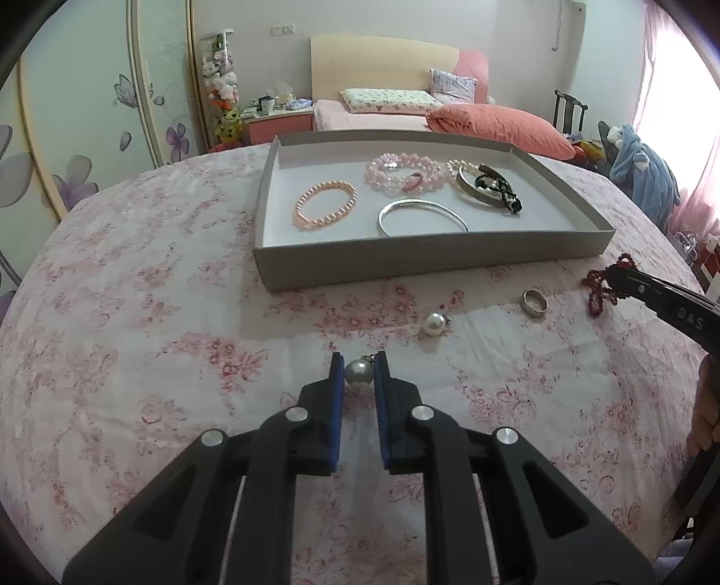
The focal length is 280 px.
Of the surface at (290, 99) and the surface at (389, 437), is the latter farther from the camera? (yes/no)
No
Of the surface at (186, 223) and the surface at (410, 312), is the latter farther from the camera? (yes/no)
No
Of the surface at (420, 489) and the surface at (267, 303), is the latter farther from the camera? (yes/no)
Yes
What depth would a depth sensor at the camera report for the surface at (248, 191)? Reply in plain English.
The camera sees the surface at (248, 191) at a depth of 9.6 in.
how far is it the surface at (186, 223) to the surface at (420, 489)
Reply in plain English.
Measured point to point, the surface at (186, 223) and the surface at (420, 489) are 10.5 in apart.
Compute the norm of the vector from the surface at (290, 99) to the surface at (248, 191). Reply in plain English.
As the crow flies, the surface at (290, 99) to the surface at (248, 191) is 74.7 in.
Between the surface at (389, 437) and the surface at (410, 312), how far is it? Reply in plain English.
The segment joining the surface at (410, 312) and the surface at (389, 437) has a length of 3.7 in.
